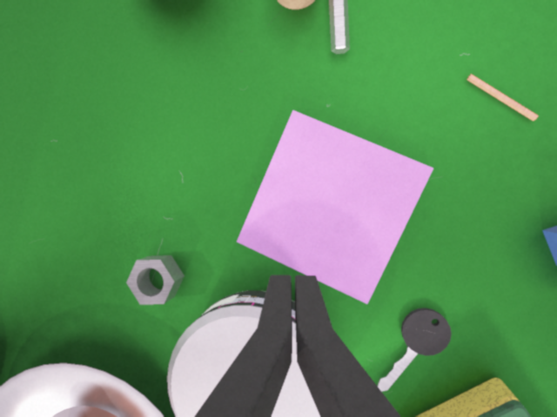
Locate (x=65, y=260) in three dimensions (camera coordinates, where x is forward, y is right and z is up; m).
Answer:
(0.225, -0.136, -0.033)

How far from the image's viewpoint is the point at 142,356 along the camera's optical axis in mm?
220

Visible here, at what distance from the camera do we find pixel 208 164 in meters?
0.206

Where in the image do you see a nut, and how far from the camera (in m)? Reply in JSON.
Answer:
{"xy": [145, 285], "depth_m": 0.210}

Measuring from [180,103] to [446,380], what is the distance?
0.215 metres

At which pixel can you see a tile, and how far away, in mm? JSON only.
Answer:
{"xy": [333, 205], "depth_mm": 188}

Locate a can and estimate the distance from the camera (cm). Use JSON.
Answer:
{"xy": [219, 350], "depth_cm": 17.4}

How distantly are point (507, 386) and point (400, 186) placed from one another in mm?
120

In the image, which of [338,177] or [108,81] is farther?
[108,81]

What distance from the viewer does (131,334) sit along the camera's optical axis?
0.220 m

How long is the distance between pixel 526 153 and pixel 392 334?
0.117 meters

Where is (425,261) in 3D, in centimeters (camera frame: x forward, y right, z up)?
(18.9, 7.9, -2.9)

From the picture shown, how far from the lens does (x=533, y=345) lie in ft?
0.598

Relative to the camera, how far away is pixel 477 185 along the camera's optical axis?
0.183 metres

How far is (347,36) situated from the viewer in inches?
7.25

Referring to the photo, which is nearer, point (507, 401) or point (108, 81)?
point (507, 401)

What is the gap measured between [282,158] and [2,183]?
187 mm

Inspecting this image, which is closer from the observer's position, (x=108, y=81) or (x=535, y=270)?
(x=535, y=270)

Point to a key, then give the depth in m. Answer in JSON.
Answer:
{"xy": [419, 340], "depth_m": 0.188}

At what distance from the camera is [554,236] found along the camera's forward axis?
17.0 cm

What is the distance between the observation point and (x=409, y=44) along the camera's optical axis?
185mm
